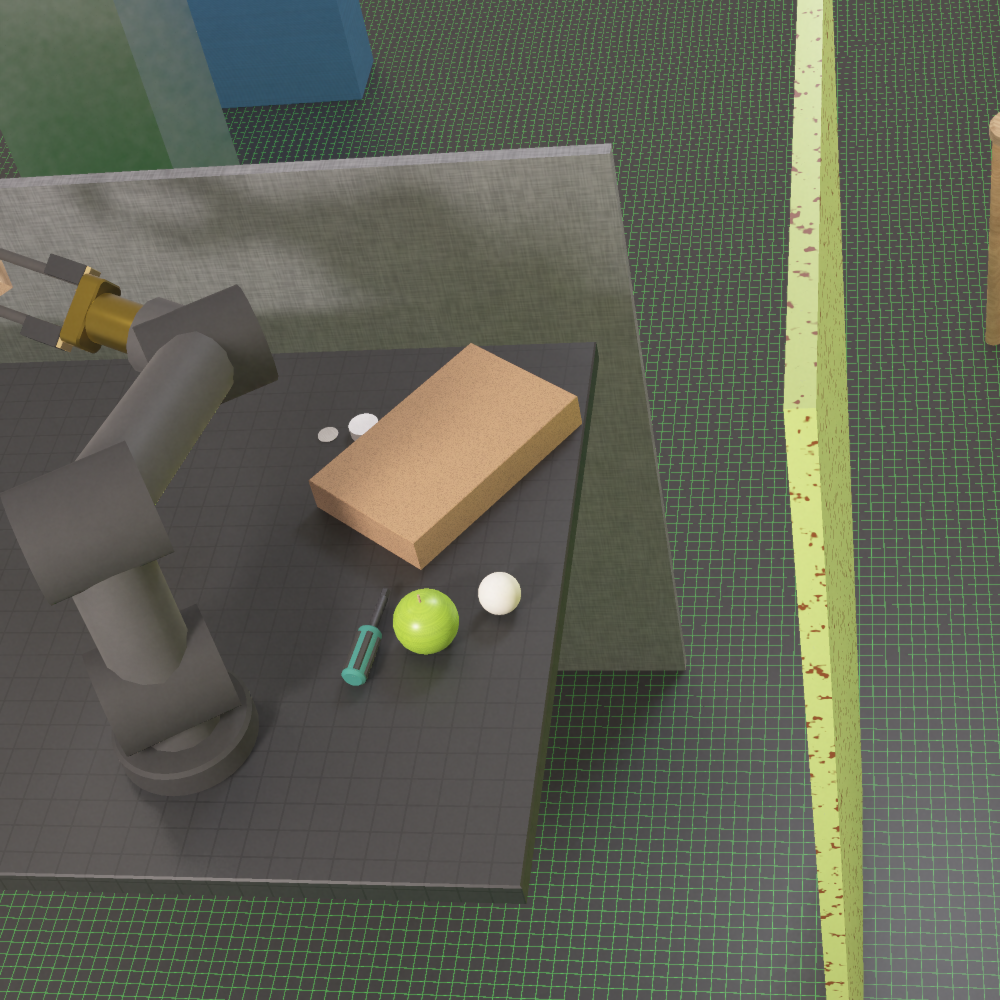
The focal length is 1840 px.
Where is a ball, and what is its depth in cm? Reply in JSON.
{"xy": [499, 593], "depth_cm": 182.2}
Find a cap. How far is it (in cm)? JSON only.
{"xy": [361, 425], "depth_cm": 205.8}
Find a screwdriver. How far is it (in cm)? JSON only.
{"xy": [365, 646], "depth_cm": 181.9}
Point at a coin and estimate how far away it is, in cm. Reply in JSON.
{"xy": [328, 434], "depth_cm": 207.3}
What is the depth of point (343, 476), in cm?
196.5
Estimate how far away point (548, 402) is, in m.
1.991
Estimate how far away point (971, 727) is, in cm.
272.6
